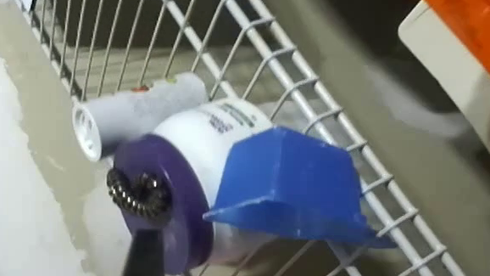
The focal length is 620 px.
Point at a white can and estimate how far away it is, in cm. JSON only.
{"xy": [123, 115], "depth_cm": 41.1}
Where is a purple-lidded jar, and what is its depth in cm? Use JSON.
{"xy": [146, 155], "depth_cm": 36.5}
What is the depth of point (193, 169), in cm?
36.3
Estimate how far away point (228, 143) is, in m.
0.368
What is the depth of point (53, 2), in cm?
65.2
